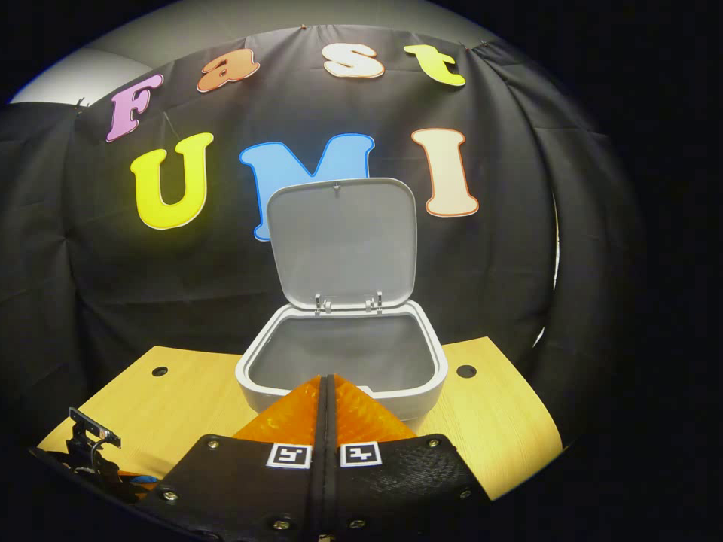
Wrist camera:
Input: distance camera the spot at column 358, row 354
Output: 37.8 centimetres
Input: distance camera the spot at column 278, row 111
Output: 47.5 centimetres
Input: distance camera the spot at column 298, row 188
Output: 28.3 centimetres
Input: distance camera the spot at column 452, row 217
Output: 63.2 centimetres
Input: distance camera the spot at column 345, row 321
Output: 35.7 centimetres
